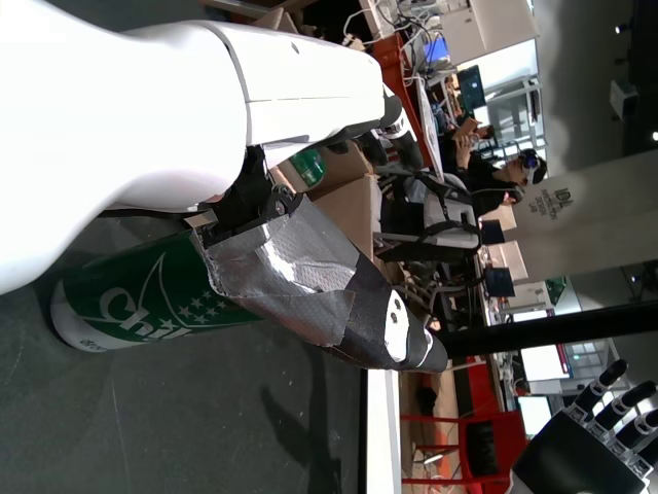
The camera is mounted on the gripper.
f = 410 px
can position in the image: <144, 304>
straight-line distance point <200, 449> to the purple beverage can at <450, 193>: not in the image
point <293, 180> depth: 47.6 cm
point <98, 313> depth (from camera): 19.7 cm
